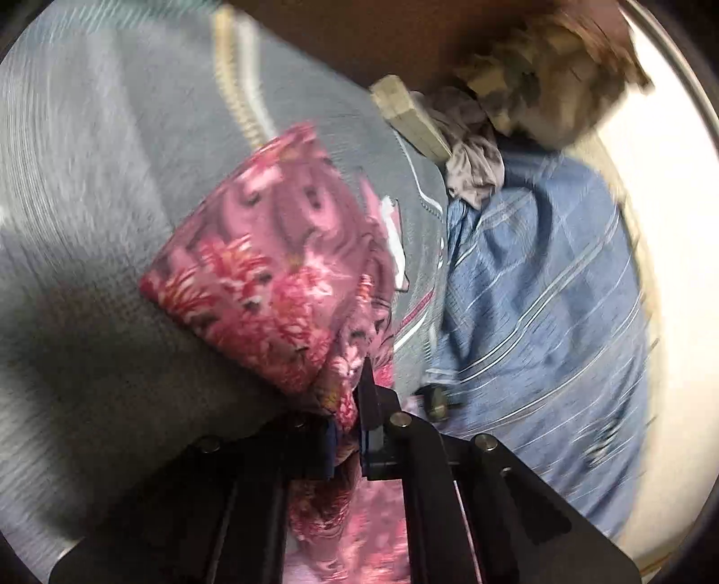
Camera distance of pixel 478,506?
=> 1.7 inches
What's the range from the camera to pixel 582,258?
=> 11.3 inches
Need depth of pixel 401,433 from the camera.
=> 2.7 inches
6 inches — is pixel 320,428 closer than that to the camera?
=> yep
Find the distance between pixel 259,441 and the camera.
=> 2.5 inches
